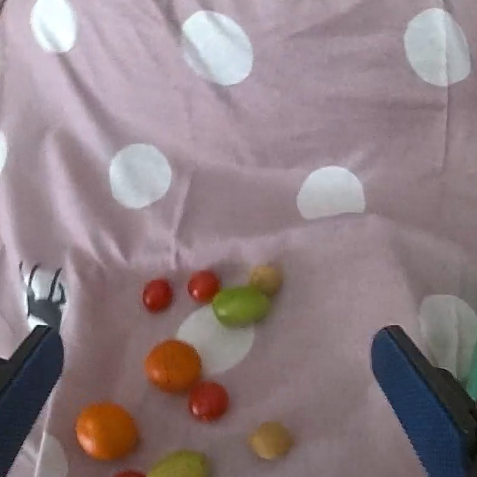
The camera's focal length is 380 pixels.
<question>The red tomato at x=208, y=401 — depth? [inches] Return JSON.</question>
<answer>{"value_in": 9.5}</answer>
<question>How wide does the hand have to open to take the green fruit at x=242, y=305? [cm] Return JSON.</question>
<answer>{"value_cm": 4.6}</answer>
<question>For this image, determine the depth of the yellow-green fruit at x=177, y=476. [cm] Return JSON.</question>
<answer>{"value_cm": 19.7}</answer>
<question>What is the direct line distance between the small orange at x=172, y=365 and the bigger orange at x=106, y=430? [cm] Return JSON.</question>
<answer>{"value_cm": 6.9}</answer>
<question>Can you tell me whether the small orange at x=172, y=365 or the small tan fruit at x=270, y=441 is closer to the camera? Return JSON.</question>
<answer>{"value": "small tan fruit"}</answer>
